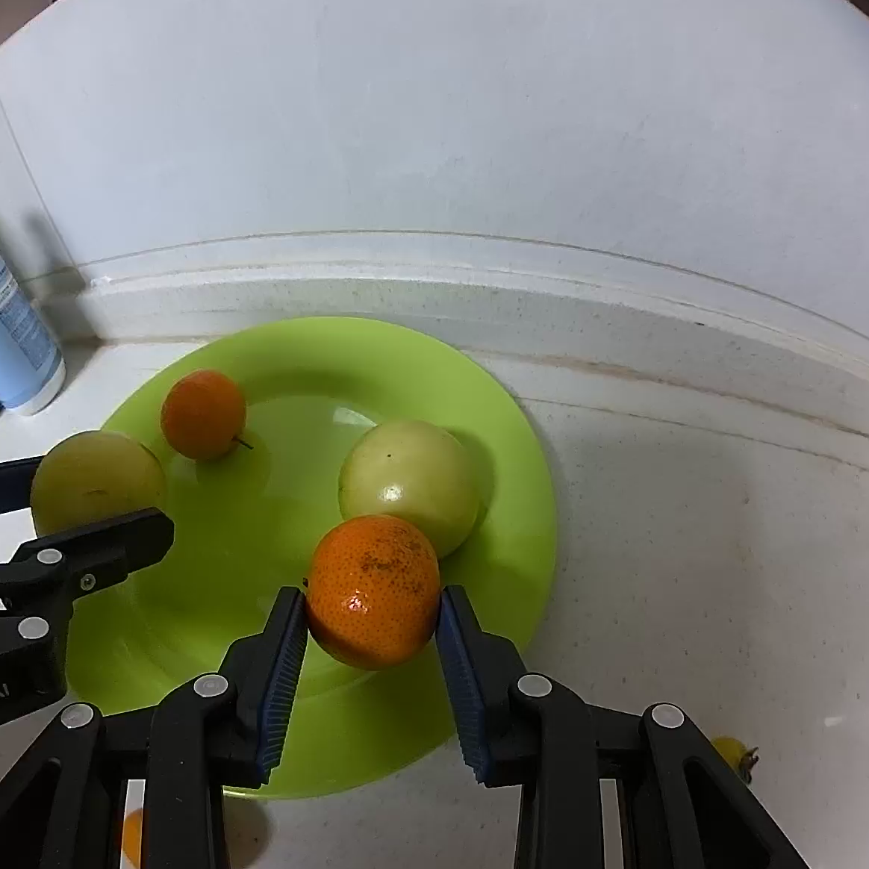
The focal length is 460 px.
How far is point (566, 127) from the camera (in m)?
0.135
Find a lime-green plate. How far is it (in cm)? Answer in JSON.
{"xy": [250, 515], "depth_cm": 18.9}
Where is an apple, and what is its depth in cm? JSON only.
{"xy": [411, 471], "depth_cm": 14.2}
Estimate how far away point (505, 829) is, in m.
0.114
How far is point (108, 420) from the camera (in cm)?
21.2
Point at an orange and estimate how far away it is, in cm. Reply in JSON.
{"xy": [374, 569], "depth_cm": 10.5}
